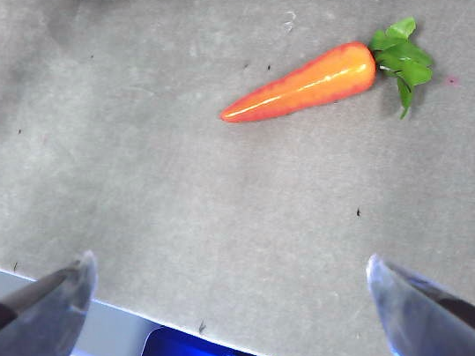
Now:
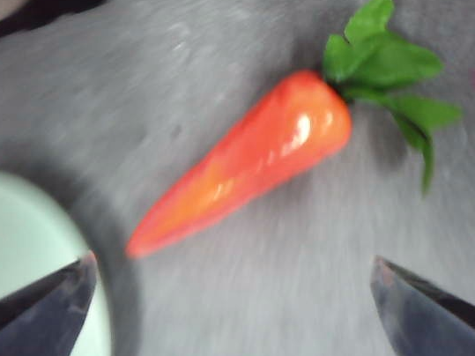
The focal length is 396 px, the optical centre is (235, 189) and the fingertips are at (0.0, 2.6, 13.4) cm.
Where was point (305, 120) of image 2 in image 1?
[352, 64]
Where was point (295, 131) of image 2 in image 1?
[344, 69]
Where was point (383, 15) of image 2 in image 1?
[409, 29]
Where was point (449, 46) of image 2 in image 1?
[439, 60]
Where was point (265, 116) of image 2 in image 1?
[330, 59]
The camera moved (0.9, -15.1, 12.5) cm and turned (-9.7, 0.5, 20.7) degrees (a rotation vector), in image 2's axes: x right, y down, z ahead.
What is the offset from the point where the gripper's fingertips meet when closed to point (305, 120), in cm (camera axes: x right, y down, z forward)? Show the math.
Match in image 1: (352, 64)
Lens distortion: small
Corrected for the turn = (352, 64) rotated by (9.7, -0.5, -20.7) degrees = (289, -50)
Shift in y = -50 - 120 = -170 px
Pixels from centre = -50 - 189 = -239 px
Depth = (focal length * move down - pixels from centre * move ahead) / shift = (396 * (-15.1) - (-239) * 12.5) / (-170) = (-5979.6 - (-2987.5)) / (-170) = -2992.1 / (-170) = 17.6 cm
Right of the camera = (x - centre x) * depth / focal length = (305 - 235) * 17.6 / 396 = 3.1 cm
Down from the camera = (y - centre y) * depth / focal length = (120 - 189) * 17.6 / 396 = -3.1 cm
From the fingertips = (right, down, depth) - fingertips = (3.1, -3.1, 17.6) - (0.0, 2.6, 13.4) = (3.1, -5.7, 4.2) cm
Between the fingers? no
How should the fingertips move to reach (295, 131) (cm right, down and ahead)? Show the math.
Match in image 1: (344, 69)
Lens distortion: small
Corrected for the turn = (344, 69) rotated by (9.7, -0.5, -20.7) degrees = (283, -41)
Shift in y = -41 - 131 = -172 px
Pixels from centre = -41 - 189 = -230 px
Depth = (focal length * move down - pixels from centre * move ahead) / shift = (396 * (-15.1) - (-230) * 12.5) / (-172) = (-5979.6 - (-2875)) / (-172) = -3104.6 / (-172) = 18.1 cm
Right of the camera = (x - centre x) * depth / focal length = (295 - 235) * 18.1 / 396 = 2.7 cm
Down from the camera = (y - centre y) * depth / focal length = (131 - 189) * 18.1 / 396 = -2.7 cm
From the fingertips = (right, down, depth) - fingertips = (2.7, -2.7, 18.1) - (0.0, 2.6, 13.4) = (2.7, -5.3, 4.7) cm
Between the fingers? no
